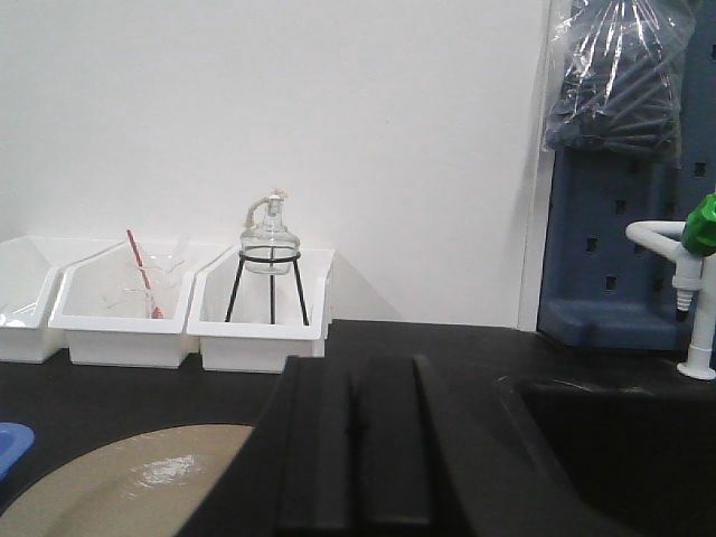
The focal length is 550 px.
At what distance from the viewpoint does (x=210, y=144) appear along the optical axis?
829 mm

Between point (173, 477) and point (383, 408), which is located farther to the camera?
point (173, 477)

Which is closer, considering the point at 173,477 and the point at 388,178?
the point at 173,477

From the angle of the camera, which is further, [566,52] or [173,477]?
[566,52]

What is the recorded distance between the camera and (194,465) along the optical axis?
422 mm

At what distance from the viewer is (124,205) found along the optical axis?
0.848 metres

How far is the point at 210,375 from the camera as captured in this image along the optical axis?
656 mm

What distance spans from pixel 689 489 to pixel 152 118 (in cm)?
85.7

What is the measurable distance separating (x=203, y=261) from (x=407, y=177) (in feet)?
1.090

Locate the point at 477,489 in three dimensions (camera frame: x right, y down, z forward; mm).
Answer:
(15, 30, 70)

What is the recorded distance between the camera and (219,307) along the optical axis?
722 millimetres

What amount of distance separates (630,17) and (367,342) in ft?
1.806

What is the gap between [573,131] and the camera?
72.2 centimetres

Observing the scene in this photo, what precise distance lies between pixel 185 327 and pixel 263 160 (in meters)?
0.296

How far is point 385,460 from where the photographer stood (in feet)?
0.270

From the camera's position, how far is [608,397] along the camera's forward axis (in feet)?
2.132

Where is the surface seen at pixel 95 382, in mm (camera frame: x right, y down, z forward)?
(-294, 148, 632)

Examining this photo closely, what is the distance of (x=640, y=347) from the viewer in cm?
74.8

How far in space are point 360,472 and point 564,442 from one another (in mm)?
647

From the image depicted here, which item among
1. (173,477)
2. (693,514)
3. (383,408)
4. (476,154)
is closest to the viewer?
(383,408)

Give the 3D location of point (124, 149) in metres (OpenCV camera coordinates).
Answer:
(-0.344, -0.151, 0.831)

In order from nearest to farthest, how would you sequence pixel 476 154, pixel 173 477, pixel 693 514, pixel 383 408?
pixel 383 408 → pixel 173 477 → pixel 693 514 → pixel 476 154

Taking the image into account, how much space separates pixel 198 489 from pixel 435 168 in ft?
1.856
